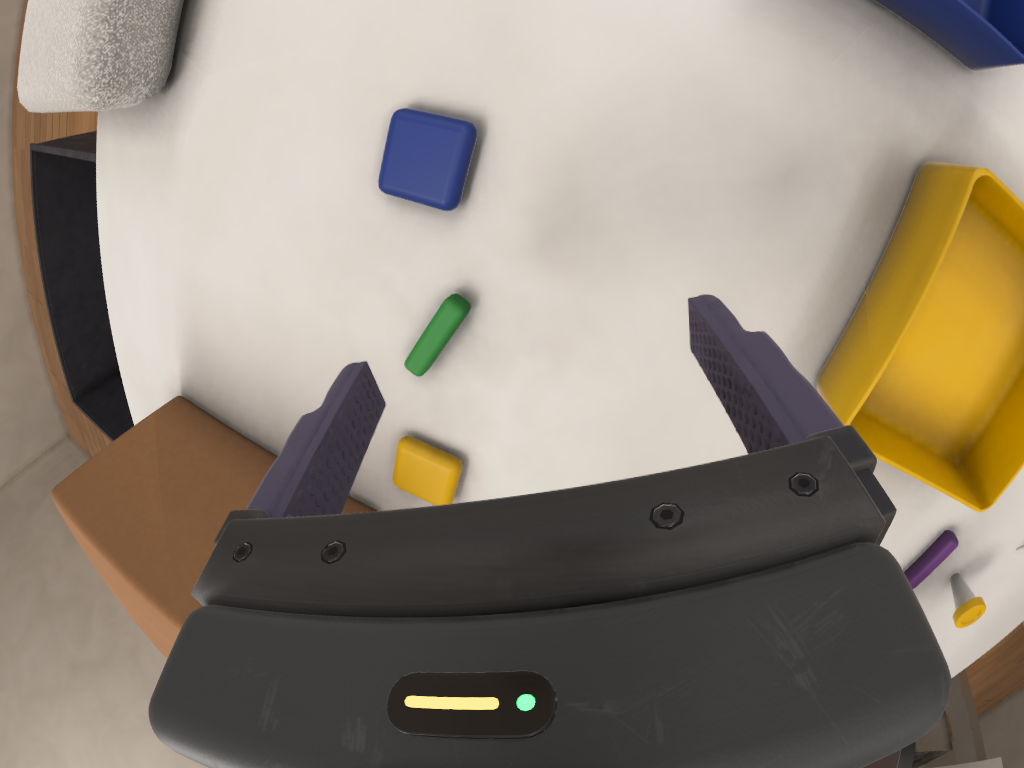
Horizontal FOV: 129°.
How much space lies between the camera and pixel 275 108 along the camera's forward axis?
0.220m

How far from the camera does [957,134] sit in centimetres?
12.2

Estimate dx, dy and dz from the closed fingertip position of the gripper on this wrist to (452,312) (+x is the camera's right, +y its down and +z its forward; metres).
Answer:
(-0.036, -0.027, 0.084)

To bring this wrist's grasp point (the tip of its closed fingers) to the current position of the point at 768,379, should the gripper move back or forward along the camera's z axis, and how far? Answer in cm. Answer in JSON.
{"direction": "back", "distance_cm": 5.9}

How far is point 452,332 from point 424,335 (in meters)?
0.016

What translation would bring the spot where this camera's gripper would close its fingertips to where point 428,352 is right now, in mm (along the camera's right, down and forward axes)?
(-52, -7, 100)

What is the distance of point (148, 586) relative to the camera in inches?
8.82

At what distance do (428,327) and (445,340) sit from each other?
0.47 inches

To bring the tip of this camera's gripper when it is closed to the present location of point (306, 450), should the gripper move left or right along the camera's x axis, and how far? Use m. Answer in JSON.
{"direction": "left", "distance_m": 0.061}

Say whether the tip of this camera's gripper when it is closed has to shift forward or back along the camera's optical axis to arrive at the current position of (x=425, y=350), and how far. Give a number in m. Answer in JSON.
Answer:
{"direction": "forward", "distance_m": 0.100}

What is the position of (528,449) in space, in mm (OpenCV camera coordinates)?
(10, 41, 282)

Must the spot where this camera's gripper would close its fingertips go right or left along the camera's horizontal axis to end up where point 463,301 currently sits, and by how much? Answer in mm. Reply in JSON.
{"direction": "left", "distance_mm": 31}

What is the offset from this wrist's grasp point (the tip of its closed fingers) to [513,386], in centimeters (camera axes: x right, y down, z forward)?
(-0.4, 1.2, 11.2)

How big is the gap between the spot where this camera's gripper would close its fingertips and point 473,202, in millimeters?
109

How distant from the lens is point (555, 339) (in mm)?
243

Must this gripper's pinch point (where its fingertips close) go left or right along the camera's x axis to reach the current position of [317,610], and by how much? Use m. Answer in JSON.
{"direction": "left", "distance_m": 0.033}

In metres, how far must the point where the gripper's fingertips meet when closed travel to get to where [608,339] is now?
0.094

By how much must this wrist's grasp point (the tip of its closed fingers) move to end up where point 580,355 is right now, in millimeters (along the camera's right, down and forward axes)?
(32, -5, 90)

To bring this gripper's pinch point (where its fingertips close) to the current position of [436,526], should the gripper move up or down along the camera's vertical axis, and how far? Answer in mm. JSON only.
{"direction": "down", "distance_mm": 32}

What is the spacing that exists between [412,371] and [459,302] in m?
0.053
